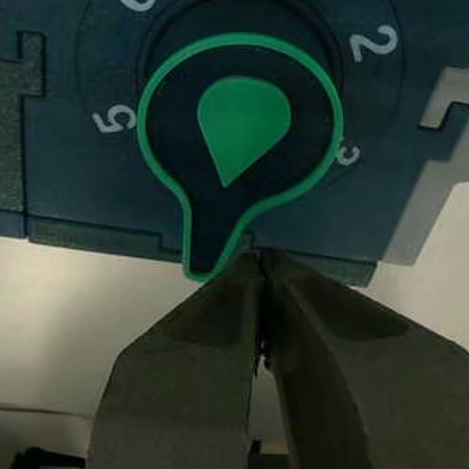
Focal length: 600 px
Question: Does the green knob measure wider than 17 mm across? Write 1 for yes and 0 for no.
Answer: 1

Question: How far from the camera would you say the green knob is?
Answer: 118 mm

